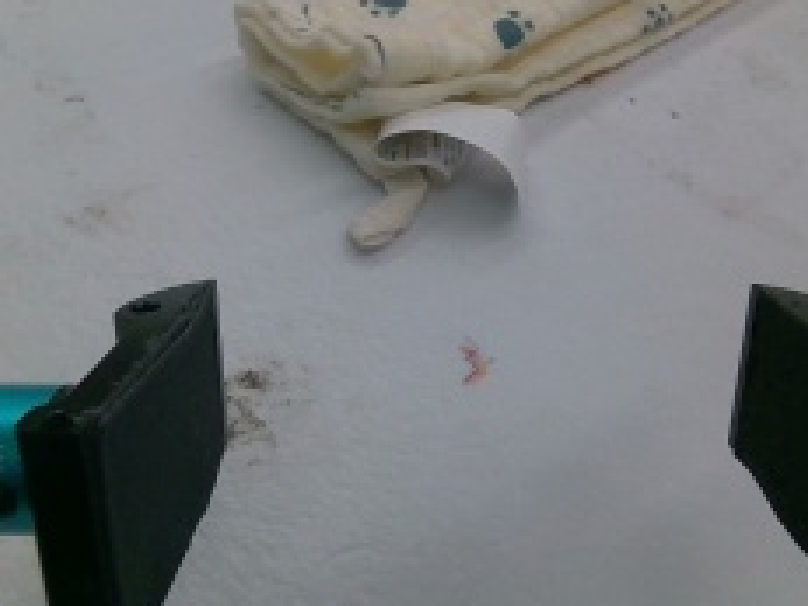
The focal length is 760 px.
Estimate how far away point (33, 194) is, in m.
0.206
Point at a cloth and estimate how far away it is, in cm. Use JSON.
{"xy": [501, 22], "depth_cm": 22.5}
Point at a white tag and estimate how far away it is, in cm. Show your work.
Location: (435, 138)
Edges: (381, 131), (520, 151)
Size in the image = √((520 − 381)² + (151 − 131)²) = 140 px
Physical size ≈ 3.8 cm
Distance from the camera = focal length × physical size ÷ size in the image = 760 × 3.8 ÷ 140 = 20.6 cm
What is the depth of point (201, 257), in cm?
19.2
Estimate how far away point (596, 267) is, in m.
0.197
